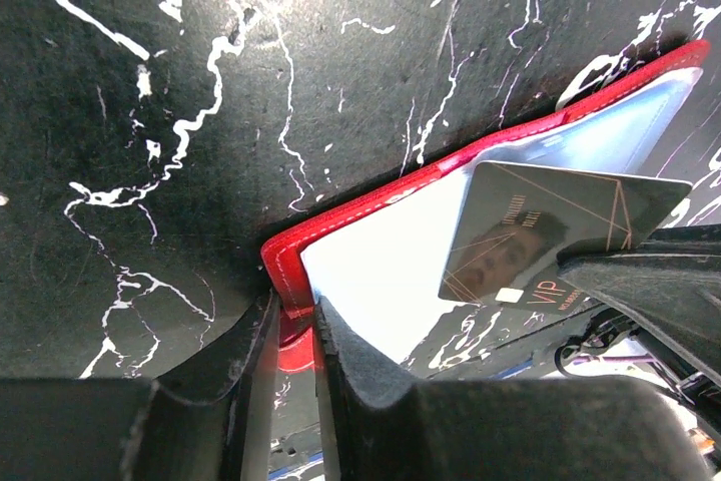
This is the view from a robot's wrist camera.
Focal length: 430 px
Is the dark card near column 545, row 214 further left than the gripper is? No
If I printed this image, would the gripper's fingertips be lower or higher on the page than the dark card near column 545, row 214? Lower
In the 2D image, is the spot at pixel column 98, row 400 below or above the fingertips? Below
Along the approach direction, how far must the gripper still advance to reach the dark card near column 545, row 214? Around 0.5 in
